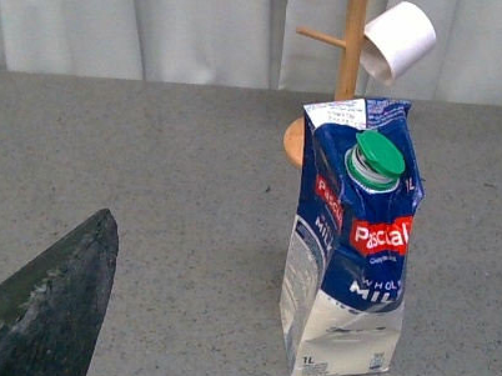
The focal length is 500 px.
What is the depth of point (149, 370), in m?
0.36
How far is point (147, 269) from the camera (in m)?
0.44
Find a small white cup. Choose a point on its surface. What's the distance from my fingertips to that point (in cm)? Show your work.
Where the fingertips would meet: pixel (326, 228), depth ≈ 10.2 cm
Small white cup: pixel (398, 36), depth ≈ 51.5 cm
Ahead = object depth − fingertip depth = 51.5 − 10.2 = 41.3 cm
Right of the fingertips ≈ 11.7 cm
Down from the fingertips ≈ -12.3 cm
Straight-line distance = √(ahead² + right² + down²) = √(41.3² + 11.7² + (-12.3)²) = 44.7 cm
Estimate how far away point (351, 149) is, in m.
0.27
